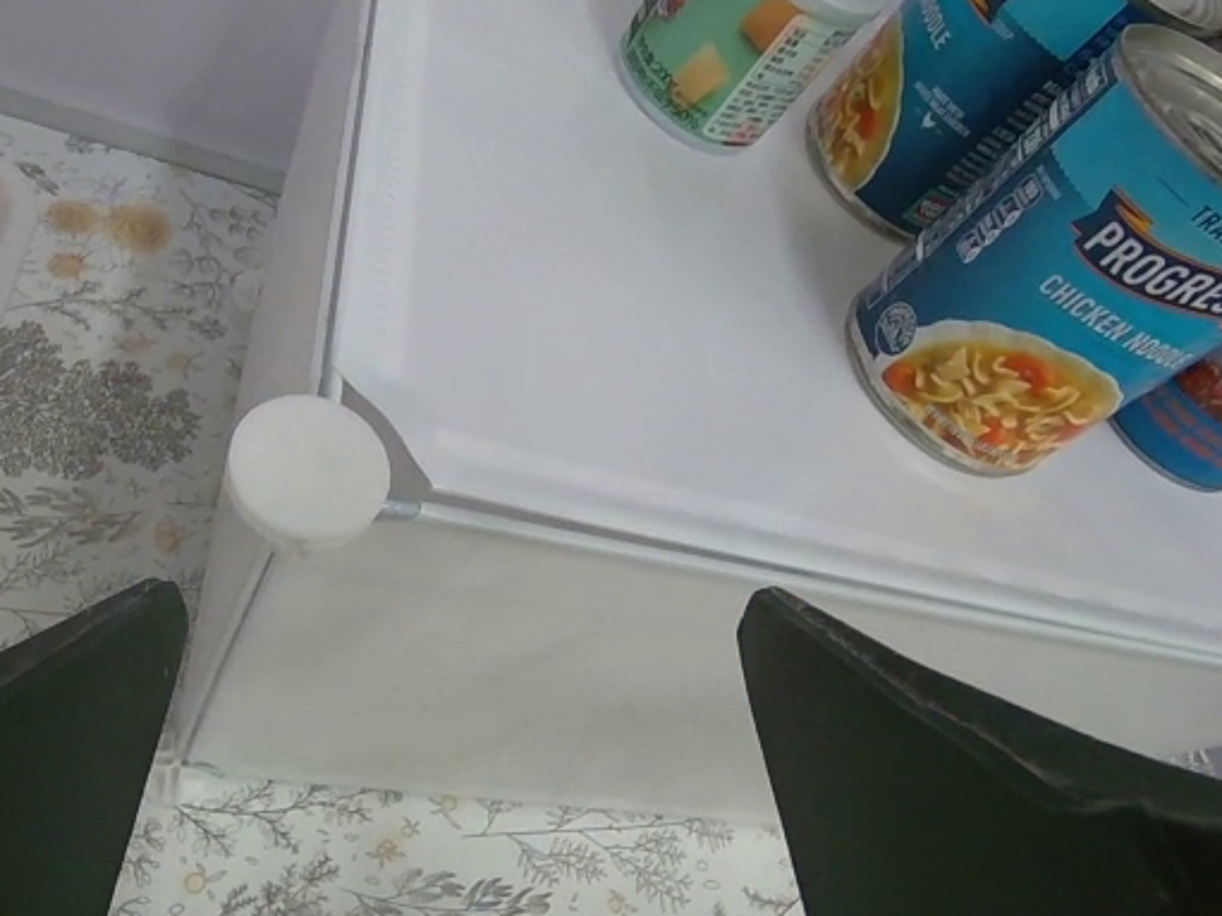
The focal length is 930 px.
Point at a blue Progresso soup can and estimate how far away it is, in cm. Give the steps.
Position in the image: (1072, 283)
Edges: (992, 170), (1186, 365)
Span in pixels = sqrt((1186 - 992)^2 + (365 - 170)^2) = 275 px
Actual span: about 7.7 cm
Depth = focal length * actual span / span in pixels = 930 * 7.7 / 275 = 26.0 cm
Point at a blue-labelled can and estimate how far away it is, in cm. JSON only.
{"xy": [1177, 426], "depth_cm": 33.4}
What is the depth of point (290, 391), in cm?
24.4
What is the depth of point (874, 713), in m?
0.099
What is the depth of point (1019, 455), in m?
0.298
